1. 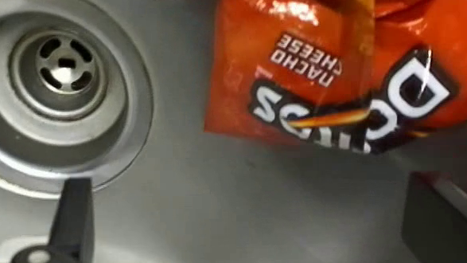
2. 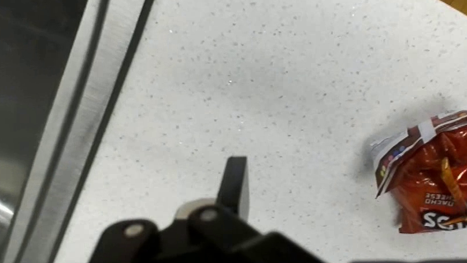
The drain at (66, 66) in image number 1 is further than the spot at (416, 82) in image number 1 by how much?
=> 10.7cm
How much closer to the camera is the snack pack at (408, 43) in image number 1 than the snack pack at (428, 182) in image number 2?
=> 13.1cm
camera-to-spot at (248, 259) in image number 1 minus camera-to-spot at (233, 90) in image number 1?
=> 7.6cm
